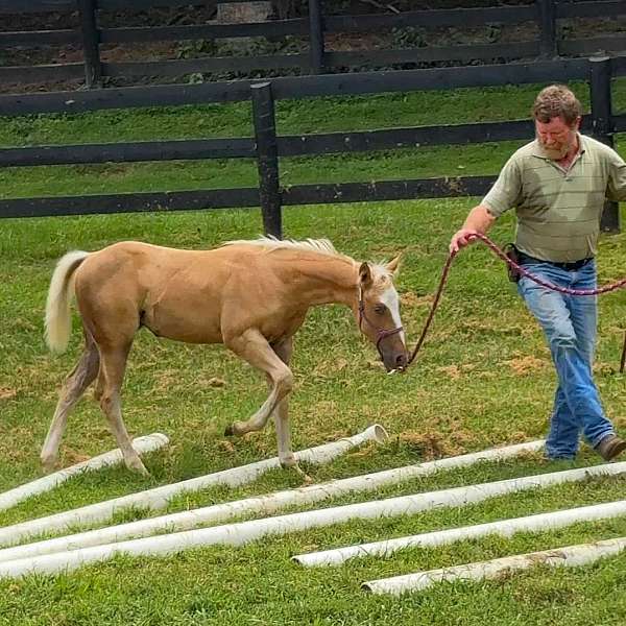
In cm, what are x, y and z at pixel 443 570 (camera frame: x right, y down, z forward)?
(50, 99, 892)

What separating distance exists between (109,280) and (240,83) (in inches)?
297

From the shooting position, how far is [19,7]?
2965cm

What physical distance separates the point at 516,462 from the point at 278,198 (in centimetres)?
753

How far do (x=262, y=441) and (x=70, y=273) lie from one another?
158 cm

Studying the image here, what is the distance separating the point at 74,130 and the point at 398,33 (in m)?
5.42

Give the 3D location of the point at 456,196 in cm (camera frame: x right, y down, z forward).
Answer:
(120, -97, 1946)

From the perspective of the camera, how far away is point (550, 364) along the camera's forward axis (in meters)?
16.4

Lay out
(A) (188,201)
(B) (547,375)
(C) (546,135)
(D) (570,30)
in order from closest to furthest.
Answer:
(C) (546,135), (B) (547,375), (A) (188,201), (D) (570,30)

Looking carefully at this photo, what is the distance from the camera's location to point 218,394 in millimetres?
16342

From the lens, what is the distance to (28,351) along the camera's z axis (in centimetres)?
1792

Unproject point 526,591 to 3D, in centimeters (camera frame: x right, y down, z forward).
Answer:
(80, 104, 868)

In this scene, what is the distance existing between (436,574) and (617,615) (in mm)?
821

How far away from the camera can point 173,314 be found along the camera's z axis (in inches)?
538

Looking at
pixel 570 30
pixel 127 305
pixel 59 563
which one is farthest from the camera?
pixel 570 30

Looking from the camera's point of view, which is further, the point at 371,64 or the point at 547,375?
the point at 371,64

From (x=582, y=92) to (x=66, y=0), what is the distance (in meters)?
6.70

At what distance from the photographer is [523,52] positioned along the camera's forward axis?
1121 inches

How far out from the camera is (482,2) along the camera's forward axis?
111ft

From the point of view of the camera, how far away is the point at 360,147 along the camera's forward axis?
19.7 m

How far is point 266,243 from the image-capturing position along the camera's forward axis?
1363 cm

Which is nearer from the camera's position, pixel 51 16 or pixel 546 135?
pixel 546 135

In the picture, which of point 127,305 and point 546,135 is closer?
point 546,135
